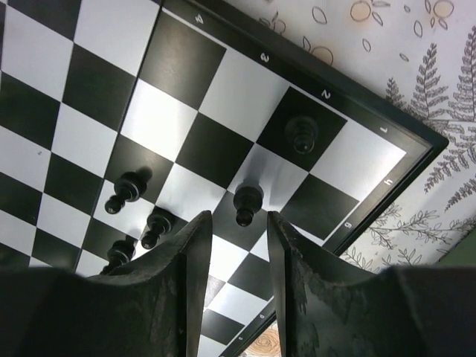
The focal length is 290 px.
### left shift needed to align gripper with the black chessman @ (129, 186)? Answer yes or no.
Yes

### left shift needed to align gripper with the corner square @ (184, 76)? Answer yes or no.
Yes

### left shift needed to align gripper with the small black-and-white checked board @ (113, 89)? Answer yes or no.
Yes

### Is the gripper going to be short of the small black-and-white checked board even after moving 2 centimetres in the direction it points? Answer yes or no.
Yes

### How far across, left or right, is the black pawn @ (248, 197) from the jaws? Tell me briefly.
Around 0.6 centimetres right.

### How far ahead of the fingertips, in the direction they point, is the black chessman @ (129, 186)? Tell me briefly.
1.9 centimetres from the fingertips.

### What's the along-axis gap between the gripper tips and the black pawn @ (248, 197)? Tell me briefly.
Around 0.9 centimetres to go.

